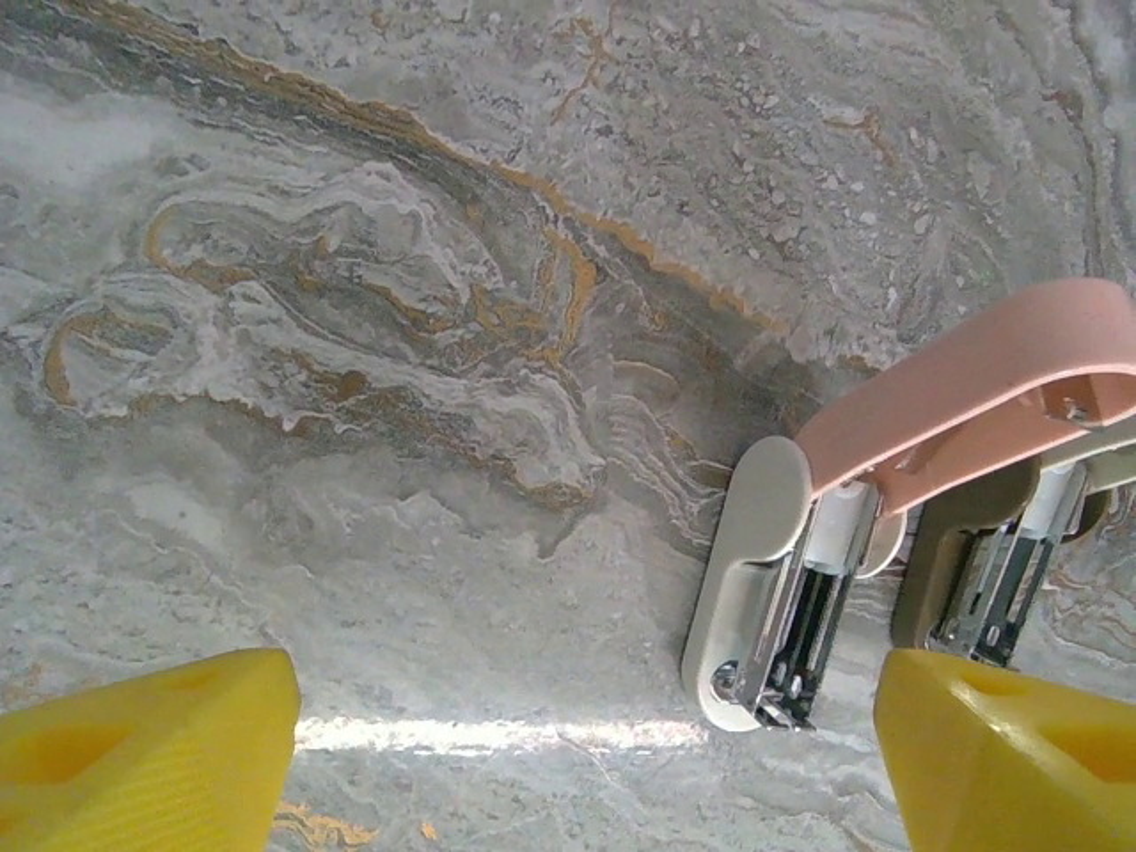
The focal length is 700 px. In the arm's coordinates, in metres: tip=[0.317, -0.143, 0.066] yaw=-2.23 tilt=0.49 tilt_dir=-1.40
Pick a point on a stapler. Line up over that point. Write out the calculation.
Stapler: pixel (1035, 373)
Where the gripper would land: (499, 577)
Gap right in the picture: about 0.062 m
Gap up in the picture: about 0.041 m
Picture right, in the arm's axes = (cos(yaw), sin(yaw)) = (cos(-2.23), sin(-2.23)) = (-0.612, -0.790)
Picture up, in the arm's axes = (-sin(yaw), cos(yaw)) = (0.790, -0.612)
Move = gap right * picture right + gap up * picture up = 0.062 * (-0.612, -0.790) + 0.041 * (0.790, -0.612) = (-0.006, -0.074) m
Goal = tip + move = (0.317, -0.143) + (-0.006, -0.074) = (0.311, -0.217) m
Length of the move = sqrt((-0.006)^2 + (-0.074)^2) = 0.074 m
Lined up before the move (within 0.02 m)? 0.074 >= 0.02, so no
